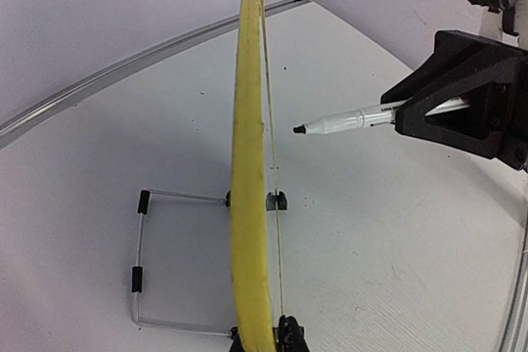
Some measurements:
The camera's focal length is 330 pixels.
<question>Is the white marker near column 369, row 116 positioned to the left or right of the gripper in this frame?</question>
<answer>right</answer>
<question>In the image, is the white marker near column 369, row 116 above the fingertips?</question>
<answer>yes</answer>
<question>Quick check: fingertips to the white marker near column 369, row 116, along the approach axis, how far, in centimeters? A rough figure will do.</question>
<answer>9 centimeters</answer>
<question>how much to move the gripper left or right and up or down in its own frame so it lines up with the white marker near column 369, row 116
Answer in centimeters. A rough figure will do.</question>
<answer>right: 5 centimeters and up: 4 centimeters</answer>
